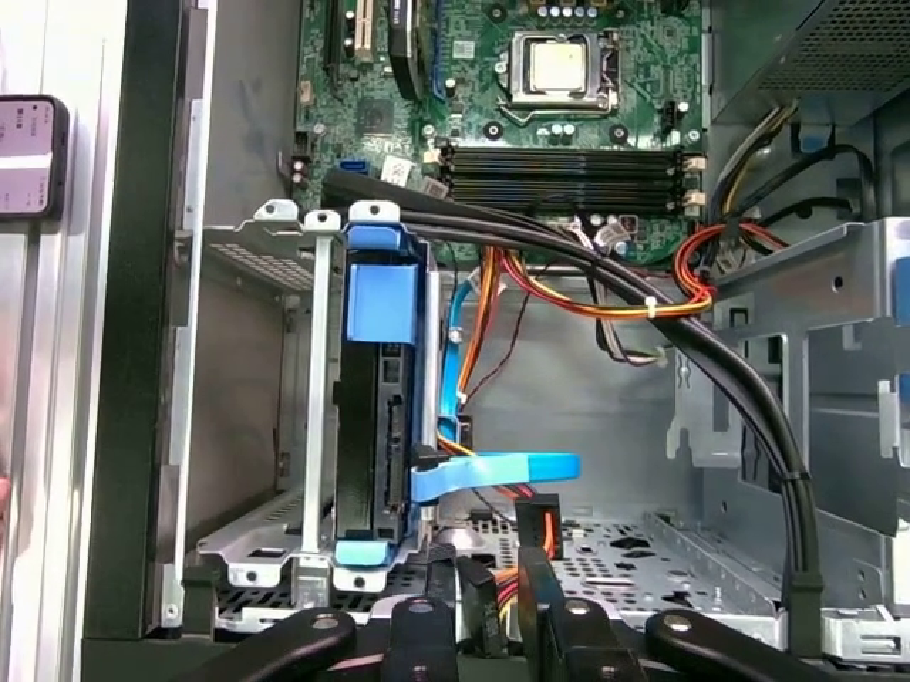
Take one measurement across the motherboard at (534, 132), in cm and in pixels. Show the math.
Physical size ~ 23.9 cm
Edge pixels: (296, 132), (701, 132)
Apparent size = 701 - 296 = 405 px
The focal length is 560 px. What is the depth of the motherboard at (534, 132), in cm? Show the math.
Depth = focal length * physical size / apparent size = 560 * 23.9 / 405 = 33.0 cm
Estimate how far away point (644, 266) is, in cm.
32.6
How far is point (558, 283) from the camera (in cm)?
34.0
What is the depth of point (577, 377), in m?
0.34
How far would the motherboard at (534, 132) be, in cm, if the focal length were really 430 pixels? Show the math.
Depth = focal length * physical size / apparent size = 430 * 23.9 / 405 = 25.4 cm
